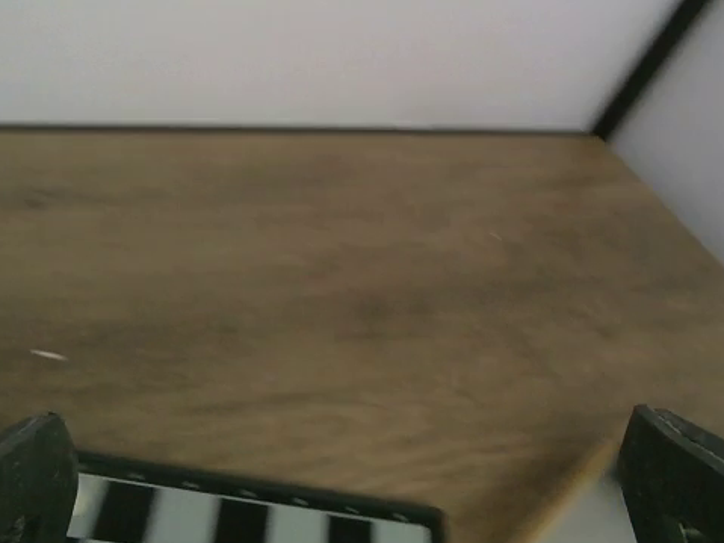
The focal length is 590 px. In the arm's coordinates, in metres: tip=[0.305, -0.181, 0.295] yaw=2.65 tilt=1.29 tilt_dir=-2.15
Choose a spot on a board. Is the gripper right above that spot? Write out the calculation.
Board: pixel (251, 537)
Going straight down, the gripper lands: below the picture
Offset right in the picture ≈ 0.021 m
Offset up in the picture ≈ 0.085 m
Picture right, in the arm's axes = (cos(yaw), sin(yaw)) = (cos(2.65), sin(2.65)) = (-0.882, 0.472)
Picture up, in the arm's axes = (-sin(yaw), cos(yaw)) = (-0.472, -0.882)
Move = offset right * picture right + offset up * picture up = 0.021 * (-0.882, 0.472) + 0.085 * (-0.472, -0.882) = (-0.059, -0.065) m
Target = tip + move = (0.305, -0.181) + (-0.059, -0.065) = (0.246, -0.246) m
Distance to move = sqrt((-0.059)^2 + (-0.065)^2) = 0.088 m
Lined up (within 0.02 m)? 0.088 >= 0.02, so no
